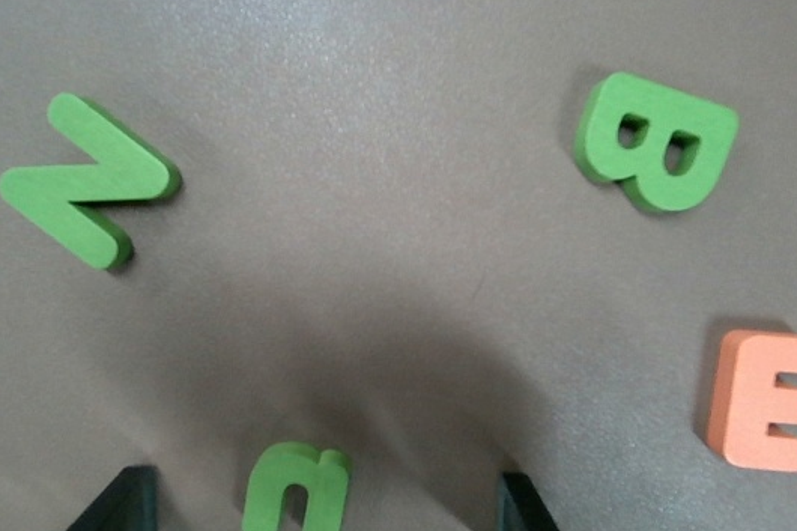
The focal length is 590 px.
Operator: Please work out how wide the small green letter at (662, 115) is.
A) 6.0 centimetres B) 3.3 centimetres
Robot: B) 3.3 centimetres
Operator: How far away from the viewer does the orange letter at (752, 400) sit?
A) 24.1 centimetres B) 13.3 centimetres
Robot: B) 13.3 centimetres
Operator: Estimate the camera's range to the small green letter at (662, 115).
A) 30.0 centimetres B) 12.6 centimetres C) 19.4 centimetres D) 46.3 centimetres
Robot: B) 12.6 centimetres
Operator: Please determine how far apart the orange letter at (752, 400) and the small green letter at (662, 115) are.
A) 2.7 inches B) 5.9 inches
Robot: A) 2.7 inches
